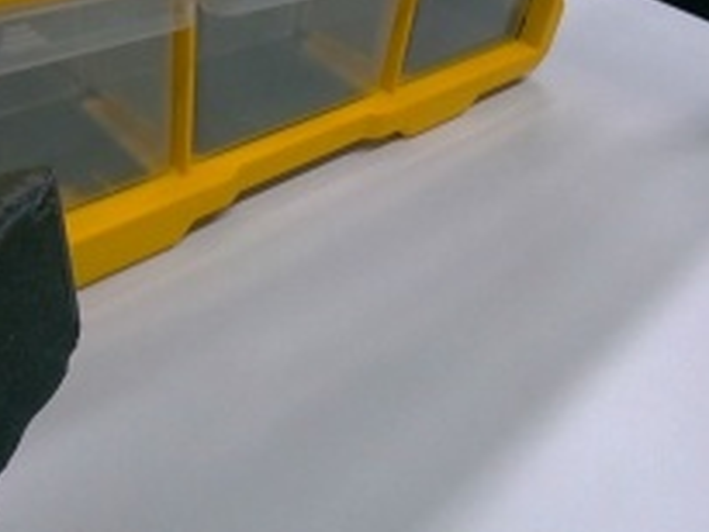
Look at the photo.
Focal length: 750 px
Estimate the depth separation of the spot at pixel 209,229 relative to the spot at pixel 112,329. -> 1.8 inches.
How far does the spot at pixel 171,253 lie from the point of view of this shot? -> 11.6 inches.
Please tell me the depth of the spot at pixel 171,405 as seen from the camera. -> 9.6 inches.
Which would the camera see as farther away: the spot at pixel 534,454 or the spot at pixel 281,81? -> The spot at pixel 281,81.
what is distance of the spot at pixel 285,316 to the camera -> 11.0 inches.
